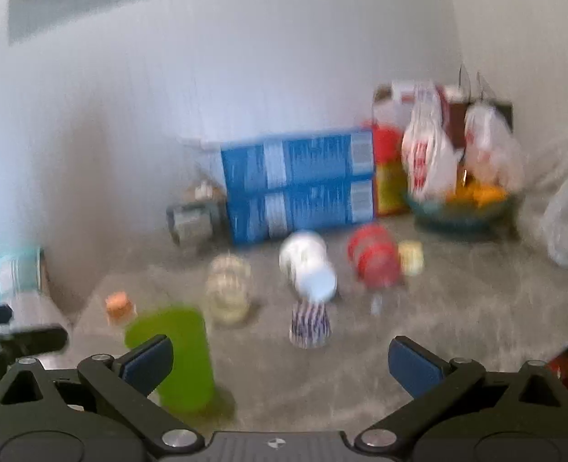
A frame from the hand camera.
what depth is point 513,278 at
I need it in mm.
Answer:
Point 513,278 sits about 414 mm away.
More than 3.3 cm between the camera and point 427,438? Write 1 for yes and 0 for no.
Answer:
1
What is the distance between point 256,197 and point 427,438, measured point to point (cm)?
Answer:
Around 64 cm.
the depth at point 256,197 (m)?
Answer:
Roughly 0.67 m from the viewpoint.
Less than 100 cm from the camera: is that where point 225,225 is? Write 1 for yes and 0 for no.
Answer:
1
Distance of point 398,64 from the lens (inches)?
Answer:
Approximately 37 in.
